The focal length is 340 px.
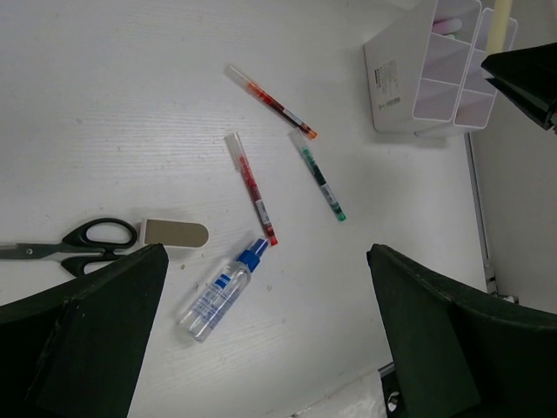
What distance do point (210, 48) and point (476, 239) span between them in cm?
57.7

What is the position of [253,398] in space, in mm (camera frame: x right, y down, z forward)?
(-31, 212, 389)

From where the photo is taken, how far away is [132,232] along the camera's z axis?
1.086 ft

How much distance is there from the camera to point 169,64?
366mm

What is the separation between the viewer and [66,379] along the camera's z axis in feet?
0.263

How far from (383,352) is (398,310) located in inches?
17.09

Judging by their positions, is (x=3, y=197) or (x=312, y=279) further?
(x=312, y=279)

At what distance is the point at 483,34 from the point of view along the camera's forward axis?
523mm

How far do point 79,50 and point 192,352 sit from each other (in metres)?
0.320

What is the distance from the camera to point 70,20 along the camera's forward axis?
32.1 centimetres

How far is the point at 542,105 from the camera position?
30.7 centimetres

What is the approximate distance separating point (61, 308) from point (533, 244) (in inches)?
30.72

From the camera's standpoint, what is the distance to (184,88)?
37.3 cm

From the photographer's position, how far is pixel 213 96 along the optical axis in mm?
391

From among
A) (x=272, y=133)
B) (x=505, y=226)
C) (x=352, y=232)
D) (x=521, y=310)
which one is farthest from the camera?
(x=505, y=226)

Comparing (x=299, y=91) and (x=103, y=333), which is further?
(x=299, y=91)

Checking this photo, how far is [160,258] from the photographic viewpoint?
14.3cm

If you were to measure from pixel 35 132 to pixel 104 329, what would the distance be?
0.932 feet

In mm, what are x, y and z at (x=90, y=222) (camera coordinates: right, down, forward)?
(-176, 8, 314)

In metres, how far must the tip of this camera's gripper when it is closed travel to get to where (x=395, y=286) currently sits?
0.056

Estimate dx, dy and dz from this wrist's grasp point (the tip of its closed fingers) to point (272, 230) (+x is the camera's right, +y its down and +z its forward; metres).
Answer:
(-0.004, 0.004, 0.262)

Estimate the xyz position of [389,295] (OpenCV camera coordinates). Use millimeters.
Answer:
(40, 30, 126)

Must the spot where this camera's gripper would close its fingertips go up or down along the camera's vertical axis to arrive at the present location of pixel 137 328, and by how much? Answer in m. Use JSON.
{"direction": "down", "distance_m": 0.024}

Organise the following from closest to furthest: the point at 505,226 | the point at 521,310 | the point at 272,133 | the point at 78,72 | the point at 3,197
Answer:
the point at 521,310 < the point at 3,197 < the point at 78,72 < the point at 272,133 < the point at 505,226

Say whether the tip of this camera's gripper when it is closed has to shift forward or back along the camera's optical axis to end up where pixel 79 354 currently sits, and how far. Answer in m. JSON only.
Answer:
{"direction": "back", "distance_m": 0.064}

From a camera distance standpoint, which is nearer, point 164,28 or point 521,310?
point 521,310

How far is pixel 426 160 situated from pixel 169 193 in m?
0.437
